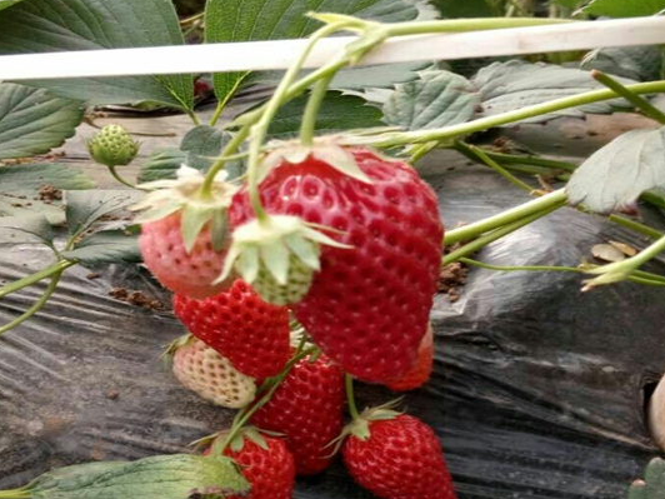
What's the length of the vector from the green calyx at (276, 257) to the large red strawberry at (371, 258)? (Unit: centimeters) About 2.7 centimeters.
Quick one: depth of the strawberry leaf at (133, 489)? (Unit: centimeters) Roughly 32.7 centimeters.
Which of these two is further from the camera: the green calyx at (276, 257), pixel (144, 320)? Pixel (144, 320) is the farther one.
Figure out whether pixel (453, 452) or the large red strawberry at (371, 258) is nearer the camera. The large red strawberry at (371, 258) is closest.
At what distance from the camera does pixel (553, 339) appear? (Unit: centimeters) Depth: 40.4 centimeters.
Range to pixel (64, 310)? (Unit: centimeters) Estimated at 41.5 centimeters.
